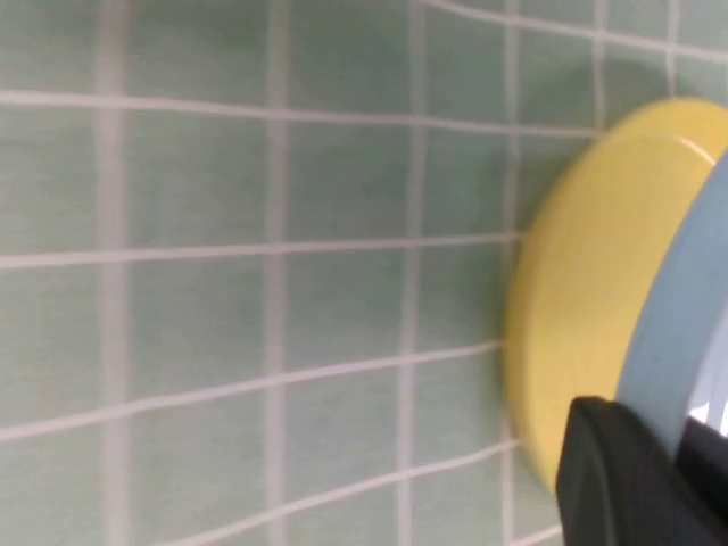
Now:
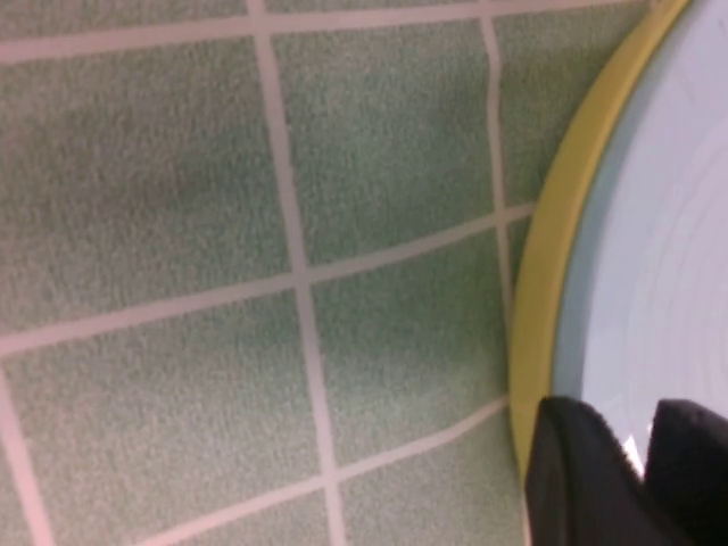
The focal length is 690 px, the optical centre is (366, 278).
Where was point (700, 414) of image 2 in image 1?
on the gripper
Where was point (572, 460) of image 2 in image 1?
on the gripper
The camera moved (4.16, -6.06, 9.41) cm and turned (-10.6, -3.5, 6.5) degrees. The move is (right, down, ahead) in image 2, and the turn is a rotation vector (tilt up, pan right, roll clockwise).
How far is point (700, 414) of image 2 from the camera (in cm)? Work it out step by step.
In image 1: it moves with the camera, so can't triangulate
Depth ≈ 10.8 cm
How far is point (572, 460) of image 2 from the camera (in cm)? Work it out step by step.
In image 1: it moves with the camera, so can't triangulate
Depth ≈ 10.0 cm
